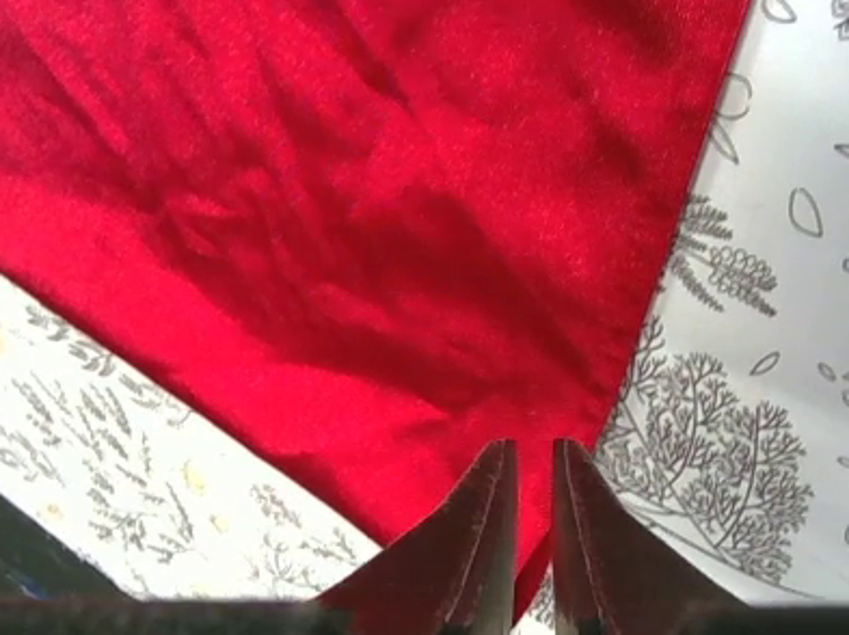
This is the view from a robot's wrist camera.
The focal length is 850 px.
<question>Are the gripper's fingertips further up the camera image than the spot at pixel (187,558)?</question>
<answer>Yes</answer>
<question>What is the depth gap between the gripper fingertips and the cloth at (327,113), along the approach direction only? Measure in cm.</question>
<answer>About 8.1cm</answer>
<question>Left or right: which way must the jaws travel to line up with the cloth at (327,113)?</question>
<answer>Left</answer>
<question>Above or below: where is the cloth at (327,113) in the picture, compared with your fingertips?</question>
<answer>Above</answer>
